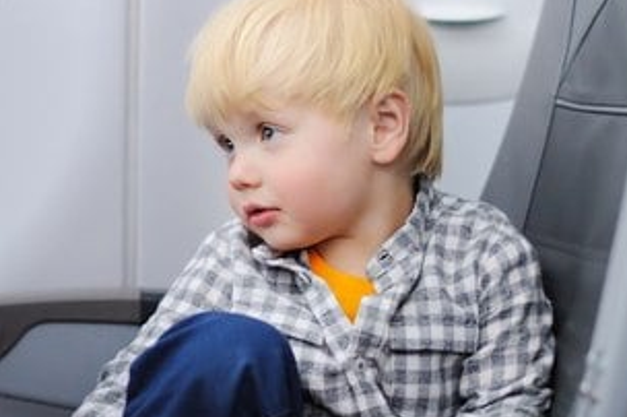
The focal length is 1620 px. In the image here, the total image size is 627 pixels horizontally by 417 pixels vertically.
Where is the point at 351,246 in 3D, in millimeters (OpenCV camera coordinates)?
(36, 36, 1550)

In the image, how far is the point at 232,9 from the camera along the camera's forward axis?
1.54 meters

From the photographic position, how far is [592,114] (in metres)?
1.43

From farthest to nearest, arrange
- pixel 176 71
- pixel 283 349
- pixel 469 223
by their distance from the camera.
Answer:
1. pixel 176 71
2. pixel 469 223
3. pixel 283 349

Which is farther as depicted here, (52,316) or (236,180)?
(52,316)

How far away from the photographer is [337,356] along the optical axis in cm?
143

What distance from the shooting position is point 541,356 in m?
1.43

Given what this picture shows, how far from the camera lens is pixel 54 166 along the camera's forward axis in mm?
1872

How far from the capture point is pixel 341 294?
1515mm

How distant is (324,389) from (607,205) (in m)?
0.29

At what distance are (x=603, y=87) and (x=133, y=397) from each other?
0.48 meters

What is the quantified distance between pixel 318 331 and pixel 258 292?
9 centimetres

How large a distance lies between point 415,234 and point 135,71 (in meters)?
0.50

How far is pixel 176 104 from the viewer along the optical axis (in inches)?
74.1

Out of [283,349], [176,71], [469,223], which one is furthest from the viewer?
[176,71]

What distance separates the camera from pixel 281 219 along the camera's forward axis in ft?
4.91

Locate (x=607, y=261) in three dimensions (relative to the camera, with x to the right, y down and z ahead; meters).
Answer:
(0.25, 0.04, 1.38)

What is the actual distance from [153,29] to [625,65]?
664 mm

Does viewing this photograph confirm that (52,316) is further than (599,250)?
Yes

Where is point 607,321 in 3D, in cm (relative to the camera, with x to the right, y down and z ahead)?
(18, 7, 103)

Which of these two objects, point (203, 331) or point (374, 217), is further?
point (374, 217)

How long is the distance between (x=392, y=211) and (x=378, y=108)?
4.0 inches

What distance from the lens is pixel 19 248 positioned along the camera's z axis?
187 centimetres
